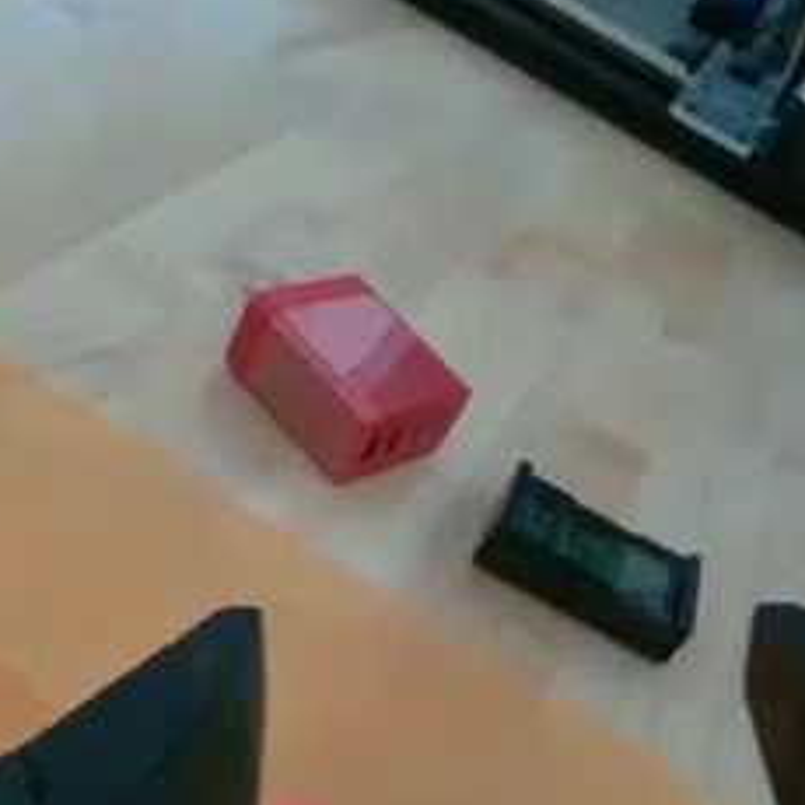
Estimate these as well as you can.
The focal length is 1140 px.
To fit around the pink plastic adapter block at pixel (355, 383), the fingers should spread 2.6 inches.
